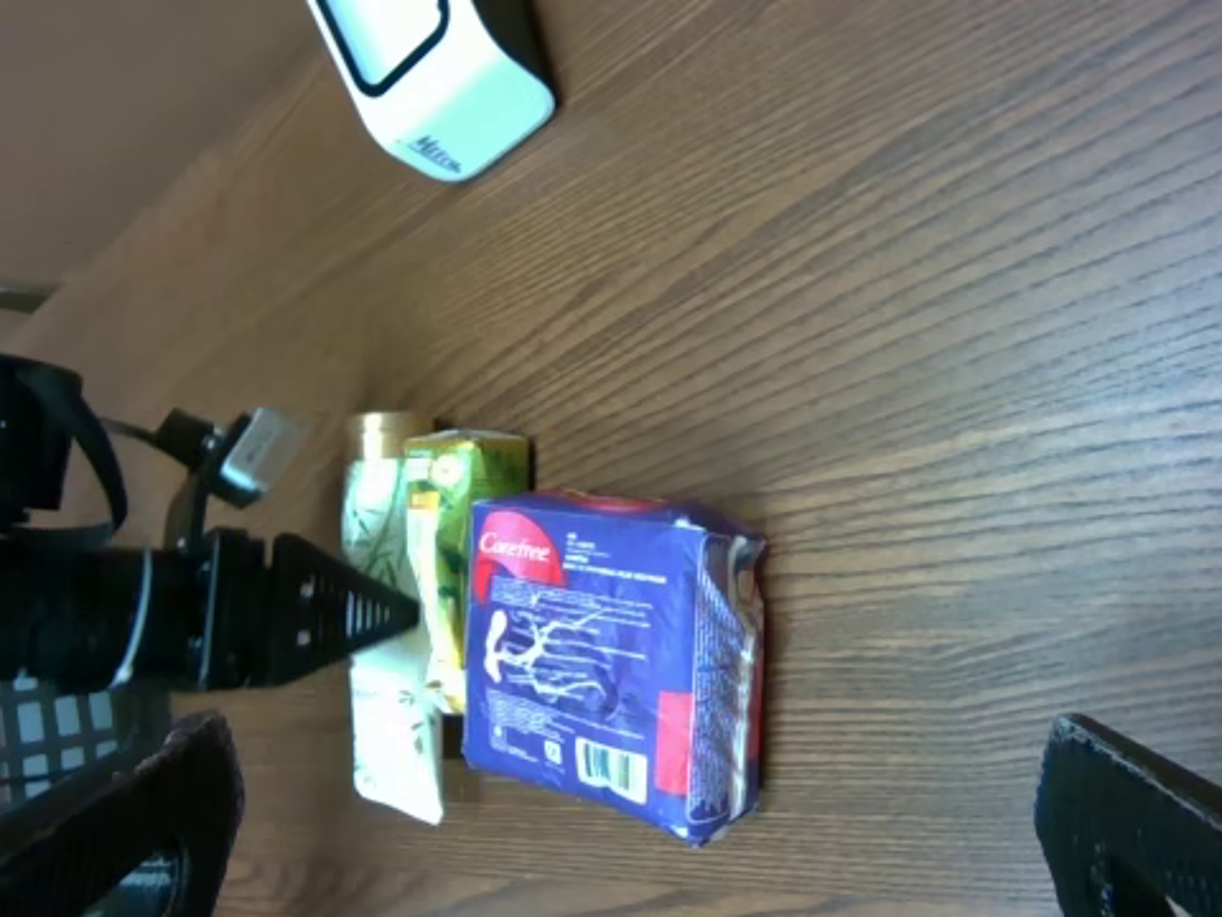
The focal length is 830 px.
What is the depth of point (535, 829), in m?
0.415
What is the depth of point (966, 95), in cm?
30.4
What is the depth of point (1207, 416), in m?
0.256
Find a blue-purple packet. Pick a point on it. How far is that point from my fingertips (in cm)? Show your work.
Where the fingertips would meet: at (632, 758), depth: about 9.5 cm
Blue-purple packet: at (617, 622), depth: about 31.4 cm
Forward = object depth - fingertip depth = 31.4 - 9.5 = 21.9 cm
Right of the fingertips: about -0.6 cm
Down from the fingertips: about 2.9 cm
Straight-line distance = sqrt(forward^2 + right^2 + down^2) = sqrt(21.9^2 + (-0.6)^2 + 2.9^2) = 22.1 cm
